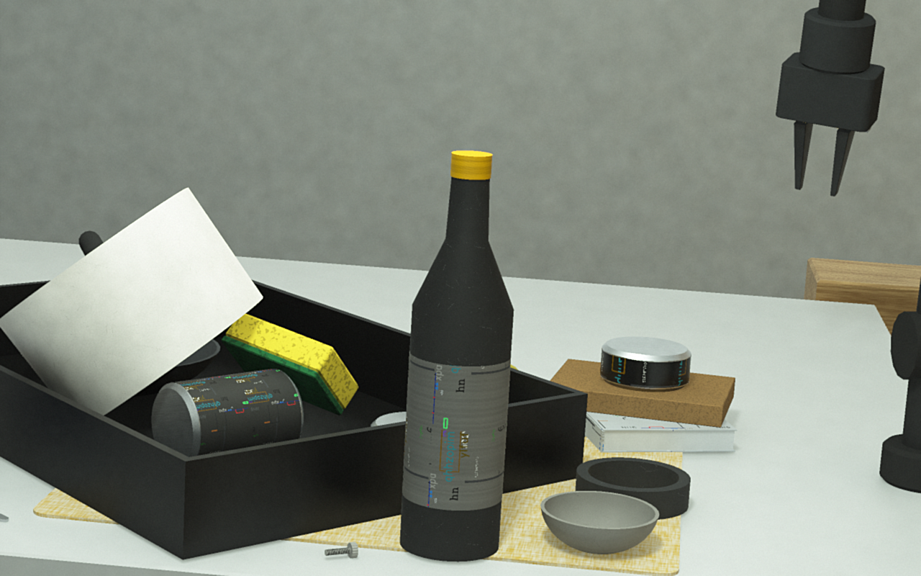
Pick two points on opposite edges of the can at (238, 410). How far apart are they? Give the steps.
True size ≈ 12.6 cm
Edge pixels: (152, 423), (301, 402)
Size in pixels = sqrt((301 - 152)^2 + (423 - 402)^2) = 150 px
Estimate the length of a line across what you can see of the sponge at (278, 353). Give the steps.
True size ≈ 12.4 cm
Edge pixels: (228, 329), (355, 392)
Size in pixels = sqrt((355 - 228)^2 + (392 - 329)^2) = 142 px
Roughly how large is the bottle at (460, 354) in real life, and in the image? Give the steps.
True size ≈ 30.5 cm
Edge pixels: (449, 561), (471, 151)
Size in pixels = sqrt((471 - 449)^2 + (561 - 151)^2) = 411 px
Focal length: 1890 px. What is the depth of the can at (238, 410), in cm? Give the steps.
Distance from the camera = focal length * true size / size in pixels = 1890 * 12.6 / 150 = 158.8 cm
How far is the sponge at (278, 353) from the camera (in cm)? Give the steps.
Distance from the camera = focal length * true size / size in pixels = 1890 * 12.4 / 142 = 165.0 cm
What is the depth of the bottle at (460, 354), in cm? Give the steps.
Distance from the camera = focal length * true size / size in pixels = 1890 * 30.5 / 411 = 140.3 cm
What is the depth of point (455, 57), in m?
4.950
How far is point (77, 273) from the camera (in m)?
1.537
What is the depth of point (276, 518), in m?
1.430
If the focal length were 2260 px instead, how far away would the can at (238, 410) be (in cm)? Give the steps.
Distance from the camera = focal length * true size / size in pixels = 2260 * 12.6 / 150 = 189.8 cm
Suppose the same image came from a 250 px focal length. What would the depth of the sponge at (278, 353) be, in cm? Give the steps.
Distance from the camera = focal length * true size / size in pixels = 250 * 12.4 / 142 = 21.8 cm
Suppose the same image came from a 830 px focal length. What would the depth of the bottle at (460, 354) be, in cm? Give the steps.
Distance from the camera = focal length * true size / size in pixels = 830 * 30.5 / 411 = 61.6 cm
